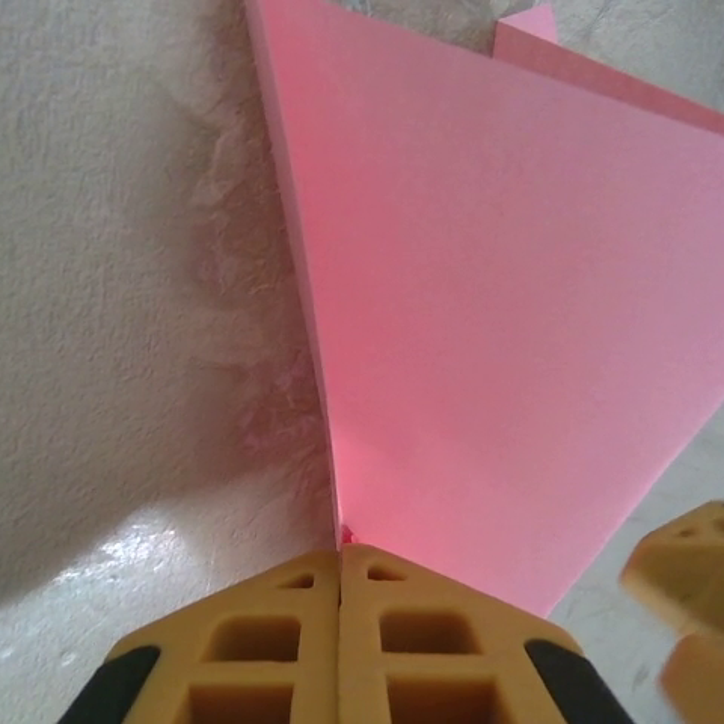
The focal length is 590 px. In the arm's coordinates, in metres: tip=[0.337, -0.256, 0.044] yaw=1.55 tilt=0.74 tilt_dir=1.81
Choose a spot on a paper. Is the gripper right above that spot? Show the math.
Paper: at (546, 267)
Going straight down, the gripper lands at: (245, 507)
Error right in the image: about 0.061 m
Error up in the image: about 0.043 m
Image right, in the arm's axes = (cos(yaw), sin(yaw)) = (cos(1.55), sin(1.55)) = (0.021, 1.000)
Image up, in the arm's axes = (-sin(yaw), cos(yaw)) = (-1.000, 0.021)
Move = error right * image right + error up * image up = 0.061 * (0.021, 1.000) + 0.043 * (-1.000, 0.021) = (-0.042, 0.062) m
Target = tip + move = (0.337, -0.256) + (-0.042, 0.062) = (0.295, -0.194) m
Length of the move = sqrt((-0.042)^2 + 0.062^2) = 0.075 m
Lined up (within 0.02 m)? 0.075 >= 0.02, so no
